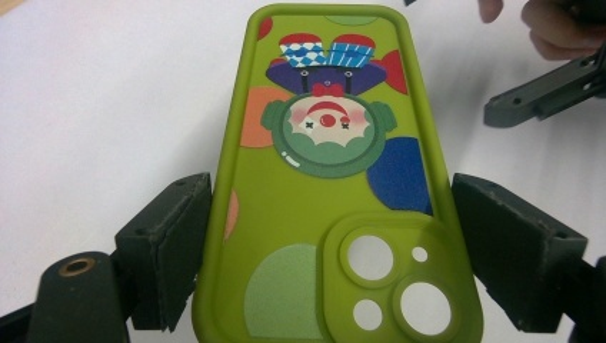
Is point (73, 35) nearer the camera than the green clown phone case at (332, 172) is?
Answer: no
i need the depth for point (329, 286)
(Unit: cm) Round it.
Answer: 7 centimeters
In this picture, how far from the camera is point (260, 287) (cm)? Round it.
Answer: 8 centimeters
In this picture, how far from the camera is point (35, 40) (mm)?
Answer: 252 millimeters
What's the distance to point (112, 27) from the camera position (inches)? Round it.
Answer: 10 inches
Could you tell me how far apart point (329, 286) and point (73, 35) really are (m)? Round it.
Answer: 0.31 meters
